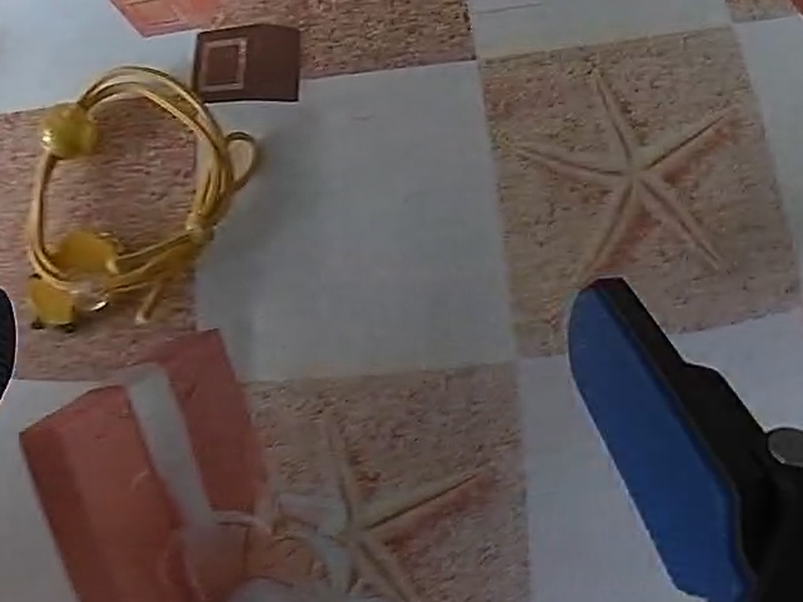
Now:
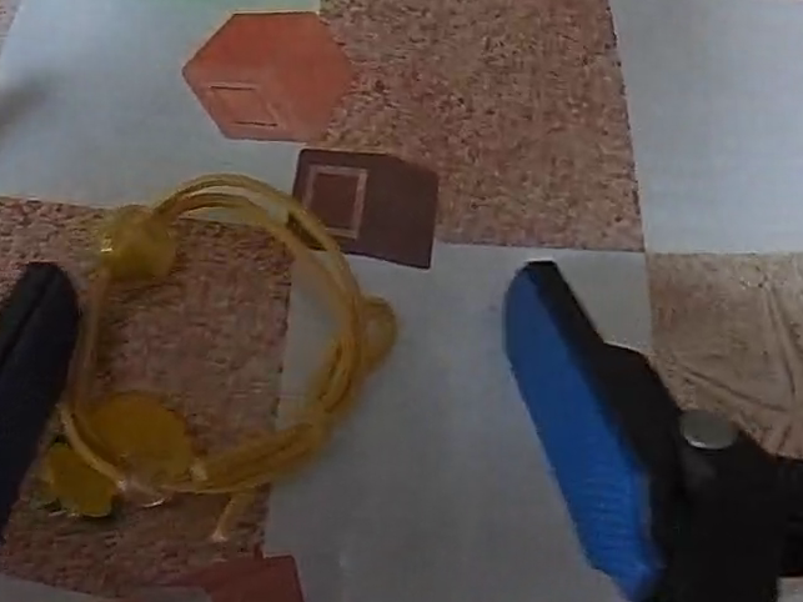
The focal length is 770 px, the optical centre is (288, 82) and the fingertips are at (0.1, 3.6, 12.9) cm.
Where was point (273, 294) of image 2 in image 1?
[185, 140]
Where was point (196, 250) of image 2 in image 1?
[129, 120]
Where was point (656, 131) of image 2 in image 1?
out of view
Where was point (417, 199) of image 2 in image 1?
[286, 51]
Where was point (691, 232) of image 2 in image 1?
[519, 37]
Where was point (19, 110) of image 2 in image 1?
out of view
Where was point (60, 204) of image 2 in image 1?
[35, 110]
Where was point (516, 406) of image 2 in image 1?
[373, 194]
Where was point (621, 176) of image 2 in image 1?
[452, 3]
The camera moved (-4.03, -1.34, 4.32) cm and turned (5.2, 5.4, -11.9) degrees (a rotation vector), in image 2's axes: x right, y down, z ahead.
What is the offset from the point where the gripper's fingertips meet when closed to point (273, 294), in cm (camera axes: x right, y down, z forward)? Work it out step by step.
Same point in image 1: (185, 140)
Lens distortion: small
Without the rotation = (185, 140) rotated by (-5.2, -5.4, 11.9) degrees = (92, 181)
Parallax in x = 92 - 273 = -181 px
Pixels from centre = 92 - 288 = -196 px
Depth = (focal length × move right - pixels from centre × move ahead) / parallax = (770 × (-4.03) - (-196) × 4.32) / (-181) = (-3103.1 - (-846.72)) / (-181) = -2256.38 / (-181) = 12.5 cm
Right of the camera = (x - centre x) × depth / focal length = (273 - 288) × 12.5 / 770 = -0.2 cm
Down from the camera = (y - centre y) × depth / focal length = (294 - 82) × 12.5 / 770 = 3.4 cm
Offset = (right, down, depth) - fingertips = (-0.2, 3.4, 12.5) - (0.1, 3.6, 12.9) = (-0.3, -0.2, -0.4) cm
Between the fingers? yes
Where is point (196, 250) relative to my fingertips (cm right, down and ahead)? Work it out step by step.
Same point in image 1: (129, 120)
Lens distortion: small
Without the rotation = (129, 120) rotated by (-5.2, -5.4, 11.9) degrees = (39, 149)
Parallax in x = 39 - 196 = -157 px
Pixels from centre = 39 - 288 = -249 px
Depth = (focal length × move right - pixels from centre × move ahead) / parallax = (770 × (-4.03) - (-249) × 4.32) / (-157) = (-3103.1 - (-1075.68)) / (-157) = -2027.42 / (-157) = 12.9 cm
Right of the camera = (x - centre x) × depth / focal length = (196 - 288) × 12.9 / 770 = -1.5 cm
Down from the camera = (y - centre y) × depth / focal length = (250 - 82) × 12.9 / 770 = 2.8 cm
Offset = (right, down, depth) - fingertips = (-1.5, 2.8, 12.9) - (0.1, 3.6, 12.9) = (-1.6, -0.8, 0.0) cm
Between the fingers? yes
